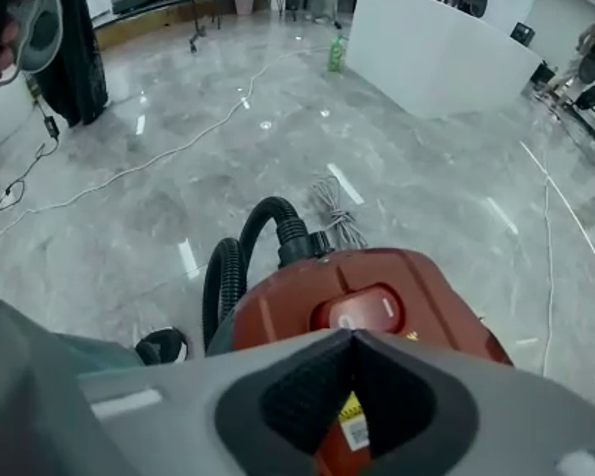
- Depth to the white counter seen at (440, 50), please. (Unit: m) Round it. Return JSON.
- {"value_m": 0.60}
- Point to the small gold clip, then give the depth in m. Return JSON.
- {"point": null, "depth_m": null}
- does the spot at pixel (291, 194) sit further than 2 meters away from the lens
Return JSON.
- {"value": false}
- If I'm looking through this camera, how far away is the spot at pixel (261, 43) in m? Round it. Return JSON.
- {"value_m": 1.42}
